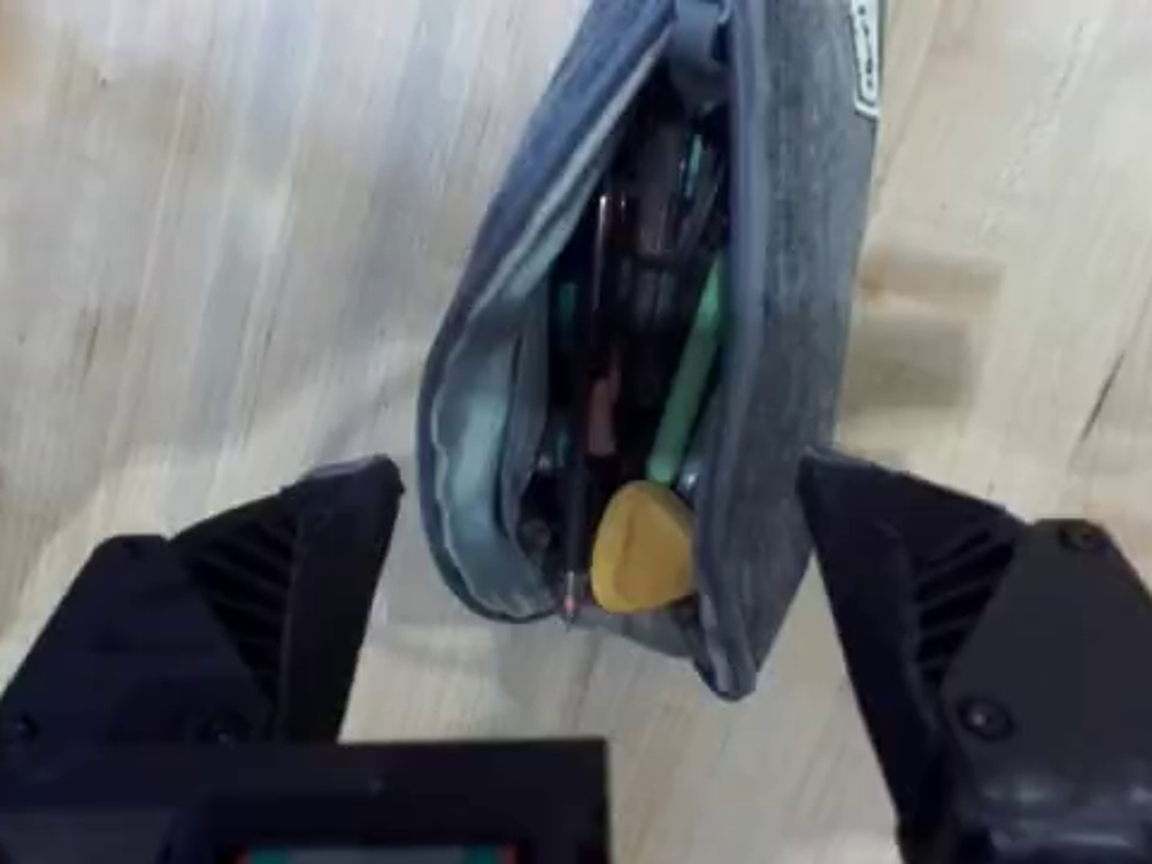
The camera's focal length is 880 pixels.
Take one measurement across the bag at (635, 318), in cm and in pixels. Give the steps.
True span ≈ 10.2 cm
Edge pixels: (456, 285), (843, 357)
Span in pixels = √((843 − 456)² + (357 − 285)²) = 394 px
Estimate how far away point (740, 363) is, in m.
0.20
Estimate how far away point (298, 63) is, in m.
0.29
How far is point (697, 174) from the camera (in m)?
0.24
